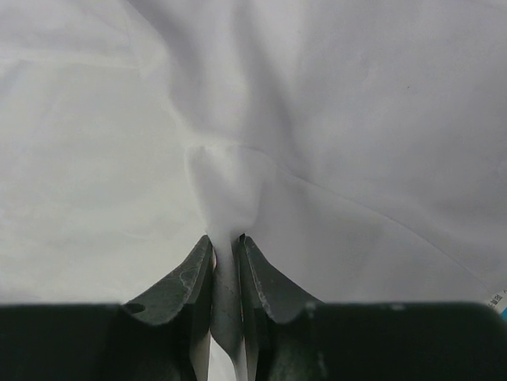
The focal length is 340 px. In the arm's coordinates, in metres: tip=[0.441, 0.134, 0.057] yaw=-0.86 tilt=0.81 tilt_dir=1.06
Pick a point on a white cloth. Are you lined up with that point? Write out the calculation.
White cloth: pixel (332, 119)
Spot straight below the gripper: (226, 244)
Error right in the image: about 0.042 m
Error up in the image: about 0.056 m
Image right, in the arm's axes = (cos(yaw), sin(yaw)) = (cos(-0.86), sin(-0.86)) = (0.652, -0.758)
Image up, in the arm's axes = (-sin(yaw), cos(yaw)) = (0.758, 0.652)
Move = error right * image right + error up * image up = 0.042 * (0.652, -0.758) + 0.056 * (0.758, 0.652) = (0.070, 0.005) m
Target = tip + move = (0.441, 0.134) + (0.070, 0.005) = (0.511, 0.139) m
Distance to move = sqrt(0.070^2 + 0.005^2) = 0.070 m
Lined up (within 0.02 m)? 0.070 >= 0.02, so no
